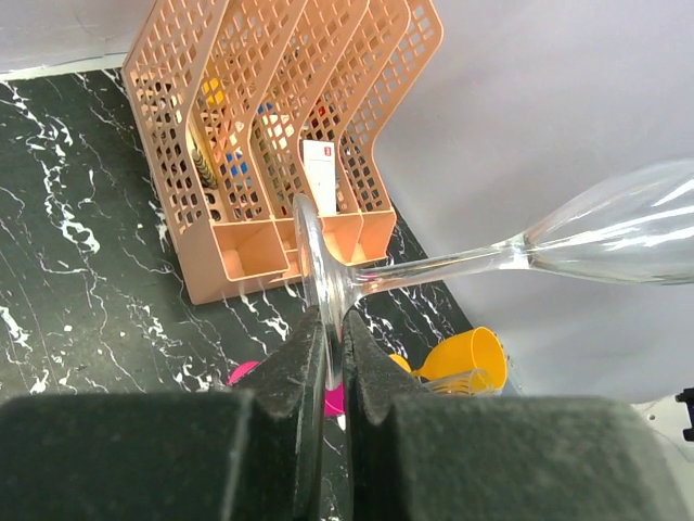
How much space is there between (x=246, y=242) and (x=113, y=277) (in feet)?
0.516

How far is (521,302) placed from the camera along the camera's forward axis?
843 mm

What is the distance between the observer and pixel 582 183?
0.701 meters

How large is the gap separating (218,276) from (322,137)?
303mm

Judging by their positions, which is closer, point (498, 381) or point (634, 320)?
point (498, 381)

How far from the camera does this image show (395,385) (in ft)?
0.263

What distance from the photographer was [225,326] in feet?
1.669

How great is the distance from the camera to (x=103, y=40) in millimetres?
516

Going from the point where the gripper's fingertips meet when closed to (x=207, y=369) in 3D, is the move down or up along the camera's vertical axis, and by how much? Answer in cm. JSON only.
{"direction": "down", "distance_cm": 10.0}

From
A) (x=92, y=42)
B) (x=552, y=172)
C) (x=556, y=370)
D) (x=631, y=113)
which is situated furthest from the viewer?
(x=556, y=370)

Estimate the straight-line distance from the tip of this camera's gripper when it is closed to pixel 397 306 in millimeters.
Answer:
601

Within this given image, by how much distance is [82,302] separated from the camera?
0.415 m

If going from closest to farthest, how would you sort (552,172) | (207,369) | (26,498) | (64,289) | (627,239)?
1. (26,498)
2. (627,239)
3. (64,289)
4. (207,369)
5. (552,172)

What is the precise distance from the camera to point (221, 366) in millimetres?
487

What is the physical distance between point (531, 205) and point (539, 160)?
0.268 feet

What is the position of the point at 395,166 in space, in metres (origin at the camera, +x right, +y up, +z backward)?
(0.113, 0.194, -0.856)

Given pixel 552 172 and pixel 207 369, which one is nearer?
pixel 207 369

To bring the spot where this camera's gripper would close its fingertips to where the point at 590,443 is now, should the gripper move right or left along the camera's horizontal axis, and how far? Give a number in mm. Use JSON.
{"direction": "right", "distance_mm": 20}

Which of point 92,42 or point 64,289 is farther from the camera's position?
point 92,42

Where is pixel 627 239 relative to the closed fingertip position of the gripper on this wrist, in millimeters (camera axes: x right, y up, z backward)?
(107, 28, -4)

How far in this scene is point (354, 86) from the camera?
59.1cm

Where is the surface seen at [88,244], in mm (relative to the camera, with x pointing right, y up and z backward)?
(-259, 19, -437)

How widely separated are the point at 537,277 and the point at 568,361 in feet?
0.643

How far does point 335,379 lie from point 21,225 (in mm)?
417

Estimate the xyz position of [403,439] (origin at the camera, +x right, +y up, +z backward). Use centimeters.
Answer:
(0.5, -1.3, -3.1)

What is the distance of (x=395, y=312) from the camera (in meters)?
0.729

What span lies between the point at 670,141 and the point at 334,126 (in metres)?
0.495
